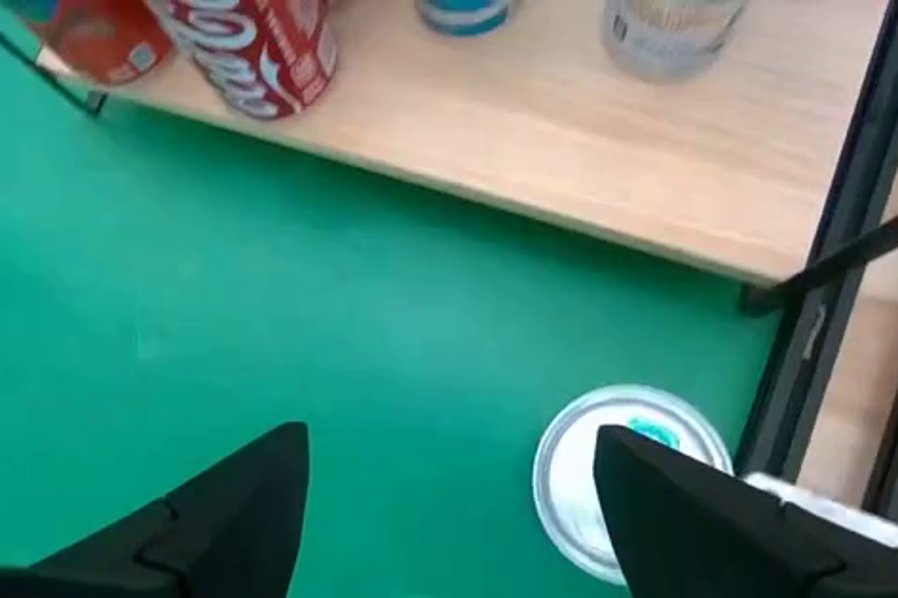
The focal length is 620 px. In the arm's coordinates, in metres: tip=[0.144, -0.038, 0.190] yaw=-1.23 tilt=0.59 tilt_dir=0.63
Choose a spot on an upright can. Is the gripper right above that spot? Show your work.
Upright can: at (574, 483)
Going straight down, the gripper lands at: (497, 465)
Error right in the picture ≈ 0.025 m
Error up in the picture ≈ -0.007 m
Picture right, in the arm's axes = (cos(yaw), sin(yaw)) = (cos(-1.23), sin(-1.23)) = (0.334, -0.942)
Picture up, in the arm's axes = (-sin(yaw), cos(yaw)) = (0.942, 0.334)
Move = error right × picture right + error up × picture up = 0.025 × (0.334, -0.942) + (-0.007) × (0.942, 0.334) = (0.002, -0.026) m
Target = tip + move = (0.144, -0.038) + (0.002, -0.026) = (0.146, -0.064) m
Distance to move = √(0.002² + (-0.026)²) = 0.026 m
Lined up (within 0.02 m)? 0.026 ≥ 0.02, so no
